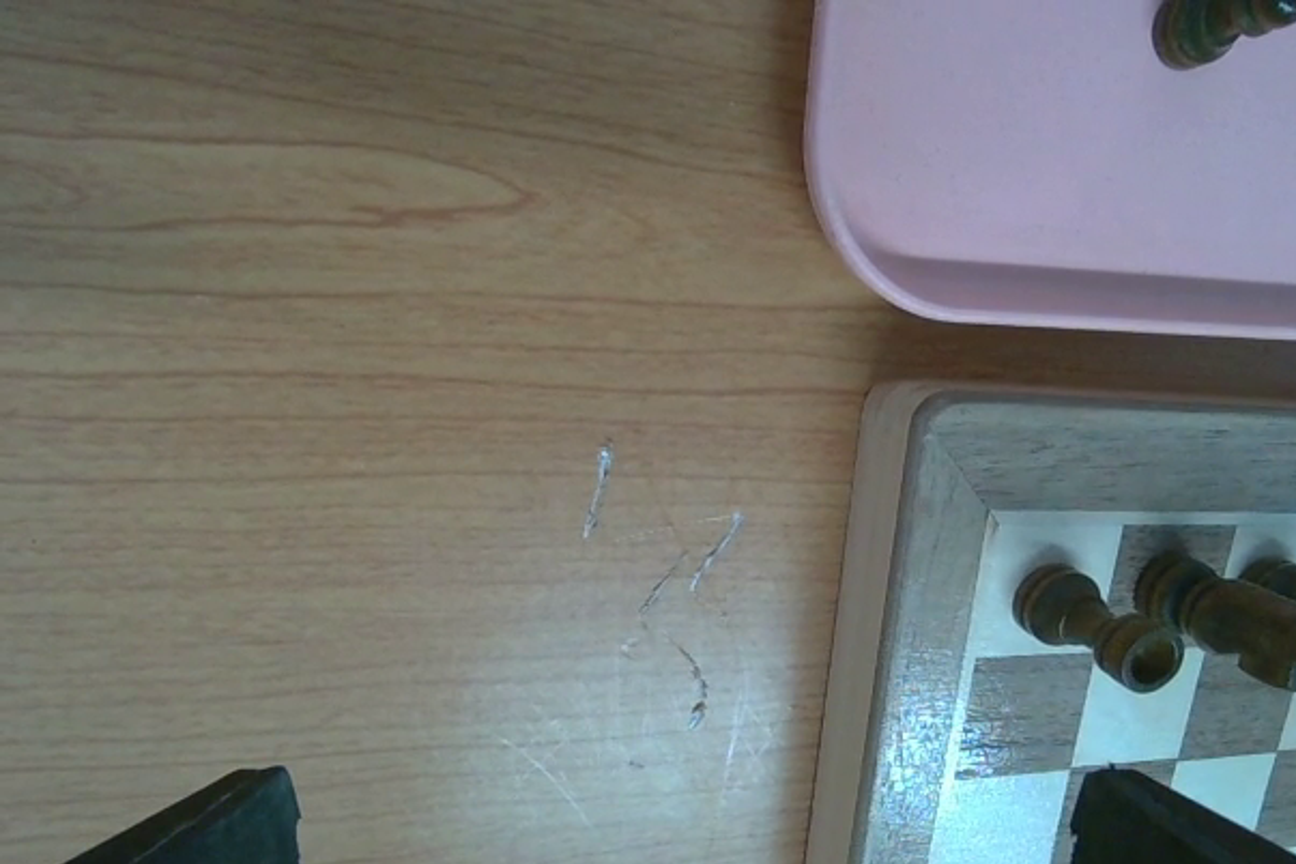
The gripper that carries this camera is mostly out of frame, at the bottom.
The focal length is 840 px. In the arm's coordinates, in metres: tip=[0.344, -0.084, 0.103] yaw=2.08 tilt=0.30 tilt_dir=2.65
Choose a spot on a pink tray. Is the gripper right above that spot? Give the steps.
Pink tray: at (1015, 166)
Spot straight below the gripper: (579, 569)
Gap right in the image ≈ 0.093 m
Gap up in the image ≈ 0.083 m
Image right, in the arm's axes = (cos(yaw), sin(yaw)) = (cos(2.08), sin(2.08)) = (-0.487, 0.873)
Image up, in the arm's axes = (-sin(yaw), cos(yaw)) = (-0.873, -0.487)
Move = gap right × image right + gap up × image up = 0.093 × (-0.487, 0.873) + 0.083 × (-0.873, -0.487) = (-0.118, 0.041) m
New position = tip + move = (0.344, -0.084) + (-0.118, 0.041) = (0.226, -0.043) m
Length of the move = √((-0.118)² + 0.041²) = 0.125 m
Lined up (within 0.02 m)? 0.125 ≥ 0.02, so no
